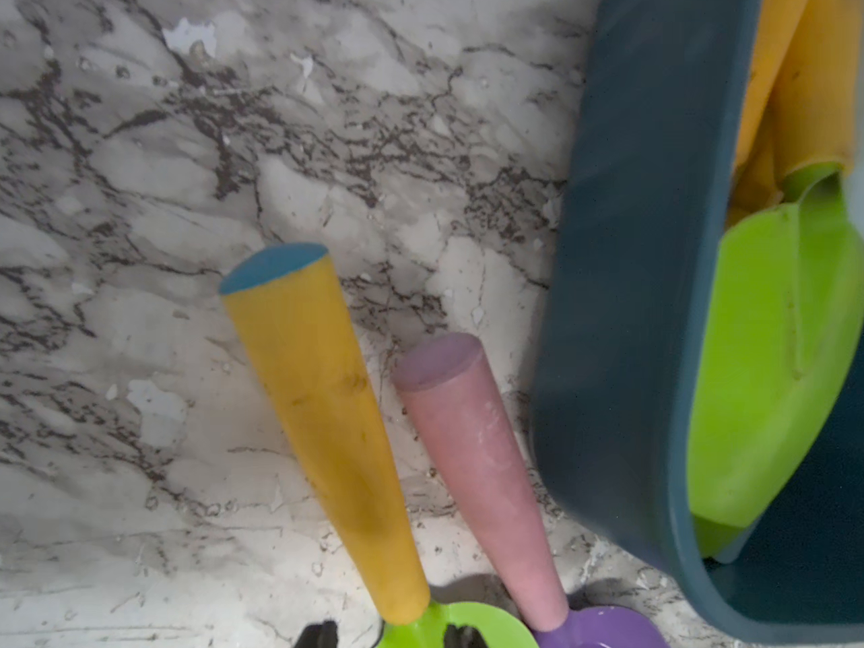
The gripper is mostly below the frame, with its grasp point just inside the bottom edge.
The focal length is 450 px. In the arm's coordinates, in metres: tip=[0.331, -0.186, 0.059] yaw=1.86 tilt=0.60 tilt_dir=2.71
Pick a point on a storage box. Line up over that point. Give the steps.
Storage box: at (631, 294)
Going straight down, the gripper lands at: (325, 564)
Error right in the picture ≈ 0.067 m
Error up in the picture ≈ 0.072 m
Picture right, in the arm's axes = (cos(yaw), sin(yaw)) = (cos(1.86), sin(1.86)) = (-0.285, 0.958)
Picture up, in the arm's axes = (-sin(yaw), cos(yaw)) = (-0.958, -0.285)
Move = error right × picture right + error up × picture up = 0.067 × (-0.285, 0.958) + 0.072 × (-0.958, -0.285) = (-0.088, 0.044) m
Target = tip + move = (0.331, -0.186) + (-0.088, 0.044) = (0.243, -0.142) m
Distance to move = √((-0.088)² + 0.044²) = 0.098 m
Already lined up (within 0.02 m)? 0.098 ≥ 0.02, so no
